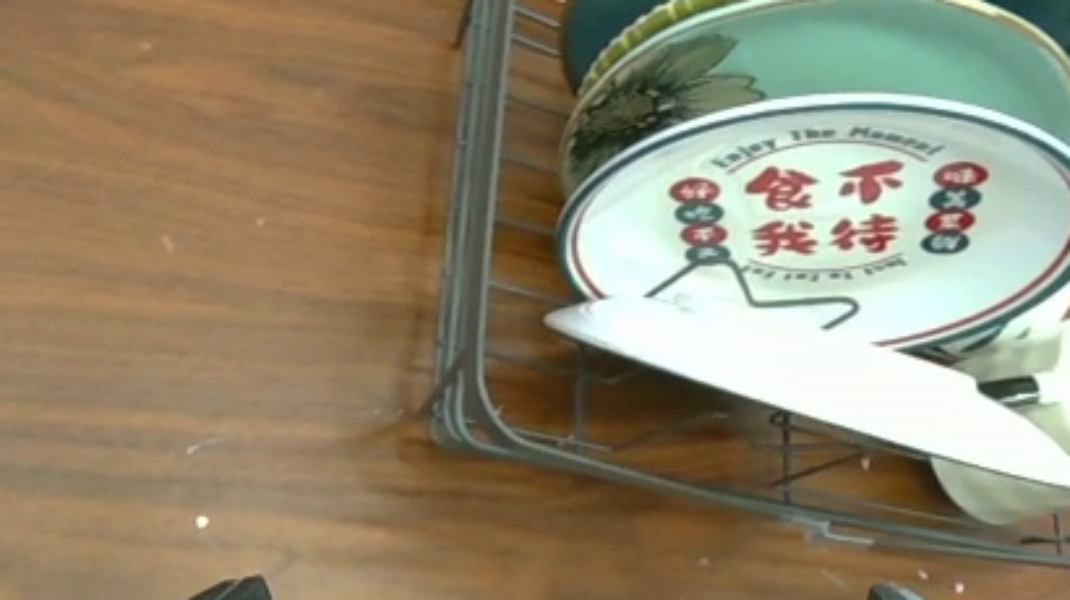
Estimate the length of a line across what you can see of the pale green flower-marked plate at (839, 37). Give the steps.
Actual size ≈ 15.8 cm
Edges: (584, 96), (1063, 57)
Size in the image = sqrt((1063 - 584)^2 + (96 - 57)^2) = 481 px
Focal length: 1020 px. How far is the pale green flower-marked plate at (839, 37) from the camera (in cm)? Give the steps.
Depth = focal length * actual size / size in the image = 1020 * 15.8 / 481 = 33.5 cm
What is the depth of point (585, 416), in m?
0.44
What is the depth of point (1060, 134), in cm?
36.5
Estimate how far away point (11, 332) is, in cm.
33.5
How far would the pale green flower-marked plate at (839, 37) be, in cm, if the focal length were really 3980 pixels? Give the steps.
Depth = focal length * actual size / size in the image = 3980 * 15.8 / 481 = 130.7 cm
